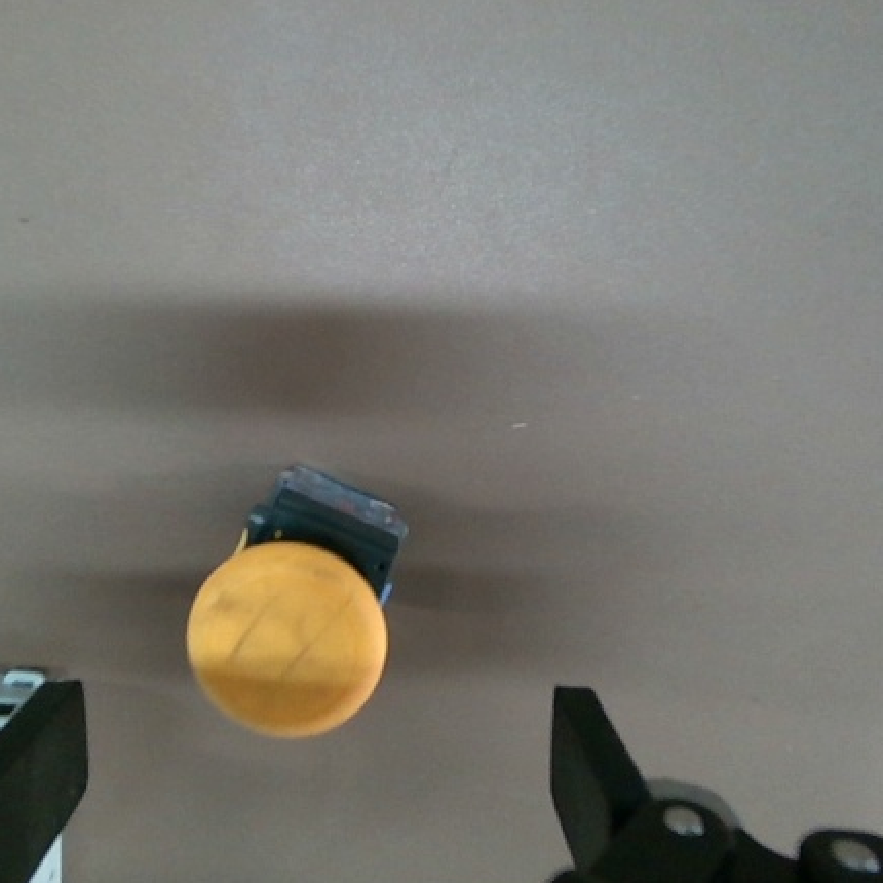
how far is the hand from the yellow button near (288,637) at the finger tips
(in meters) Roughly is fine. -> approx. 0.02 m
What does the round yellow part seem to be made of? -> Plastic
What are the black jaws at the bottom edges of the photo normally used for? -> They are normally used for gripping and picking up objects.
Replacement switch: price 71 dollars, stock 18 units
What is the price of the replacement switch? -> The replacement switch costs 71 dollars.
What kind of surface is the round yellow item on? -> A plain, smooth greyish-brown surface
